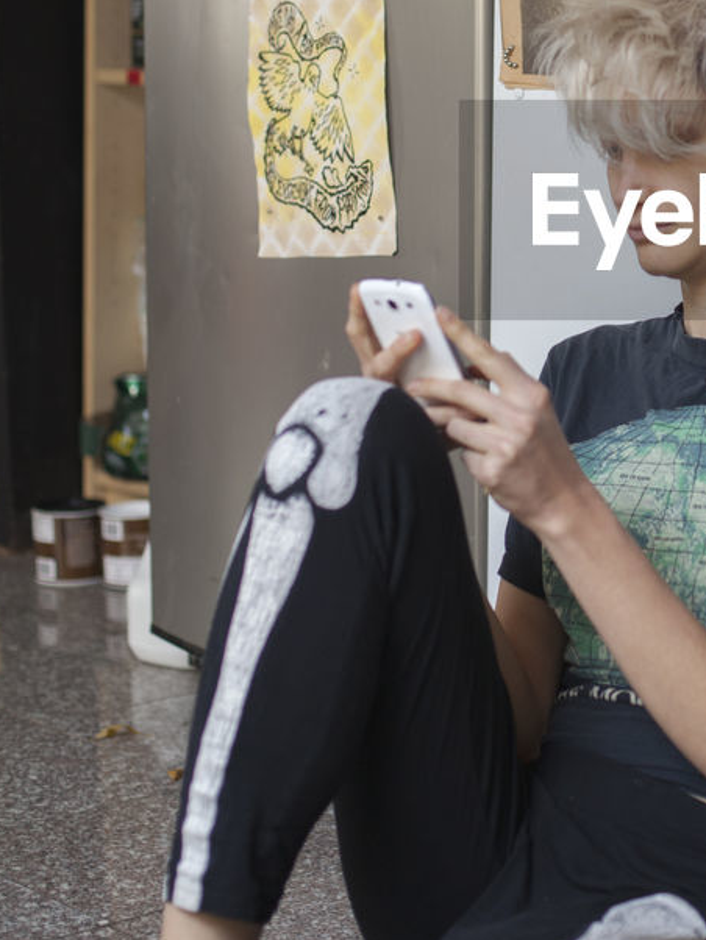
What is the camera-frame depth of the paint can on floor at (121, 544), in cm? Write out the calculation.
Edge pixels: (124, 501), (124, 588)
Real size across the line of sight ≈ 13.0 cm
Apparent size = 588 − 501 = 87 px
Focal length ≈ 2100 px
Distance = focal length × real size / apparent size = 2100 × 13.0 / 87 = 313.8 cm
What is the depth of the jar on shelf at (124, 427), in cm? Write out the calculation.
Edge pixels: (126, 373), (125, 479)
Real size across the line of sight ≈ 16.9 cm
Apparent size = √((126 − 125)² + (479 − 373)²) = 106 px
Distance = focal length × real size / apparent size = 2100 × 16.9 / 106 = 334.8 cm
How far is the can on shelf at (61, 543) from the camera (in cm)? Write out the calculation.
Edge pixels: (73, 501), (73, 584)
Real size across the line of sight ≈ 12.6 cm
Apparent size = 584 − 501 = 83 px
Distance = focal length × real size / apparent size = 2100 × 12.6 / 83 = 318.8 cm
